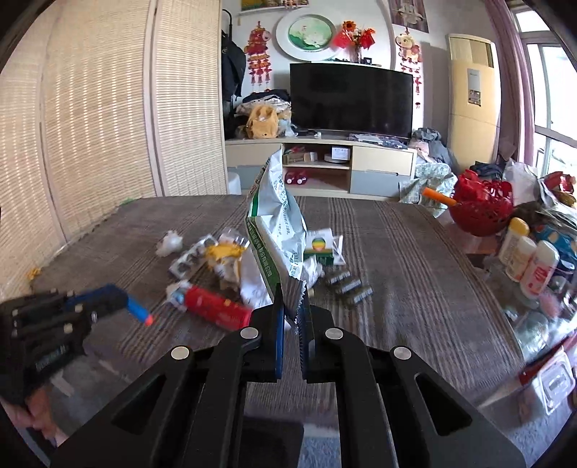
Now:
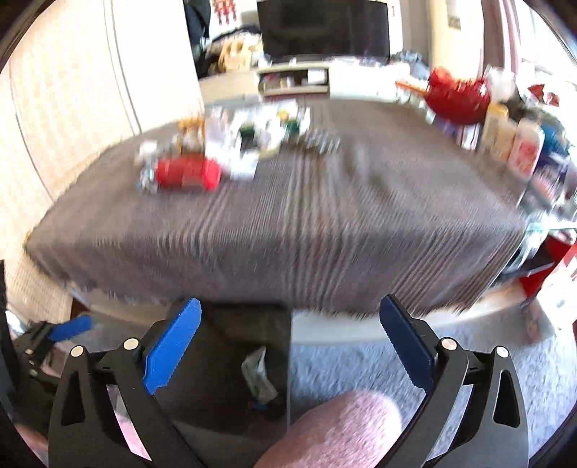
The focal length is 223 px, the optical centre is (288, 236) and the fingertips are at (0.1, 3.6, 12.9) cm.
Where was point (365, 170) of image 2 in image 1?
[393, 328]
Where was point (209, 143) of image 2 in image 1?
[246, 286]
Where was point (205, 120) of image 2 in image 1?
[241, 254]
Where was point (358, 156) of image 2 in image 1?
[388, 310]
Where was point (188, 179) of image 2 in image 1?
[224, 324]
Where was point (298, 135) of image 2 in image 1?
[332, 264]
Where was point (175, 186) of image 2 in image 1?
[207, 320]
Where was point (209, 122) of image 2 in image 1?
[246, 259]
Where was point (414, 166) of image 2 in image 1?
[437, 319]
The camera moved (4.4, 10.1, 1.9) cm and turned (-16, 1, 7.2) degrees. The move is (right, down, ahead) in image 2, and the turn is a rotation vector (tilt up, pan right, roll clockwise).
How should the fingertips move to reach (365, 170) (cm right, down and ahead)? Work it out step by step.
Same point in image 1: (393, 328)
Lens distortion: too large to triangulate
Depth ≈ 22.8 cm
Right of the camera ≈ 8.6 cm
Down from the camera ≈ -7.4 cm
From the fingertips = (right, down, depth) - fingertips = (8.6, -7.4, 22.8) - (0.1, 3.6, 12.9) = (8.5, -11.0, 9.9) cm
Between the fingers? no
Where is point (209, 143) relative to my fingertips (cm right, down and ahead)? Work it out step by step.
Same point in image 1: (246, 286)
Lens distortion: too large to triangulate
Depth ≈ 24.0 cm
Right of the camera ≈ -9.5 cm
Down from the camera ≈ -11.2 cm
From the fingertips = (right, down, depth) - fingertips = (-9.5, -11.2, 24.0) - (0.1, 3.6, 12.9) = (-9.6, -14.8, 11.1) cm
Between the fingers? no
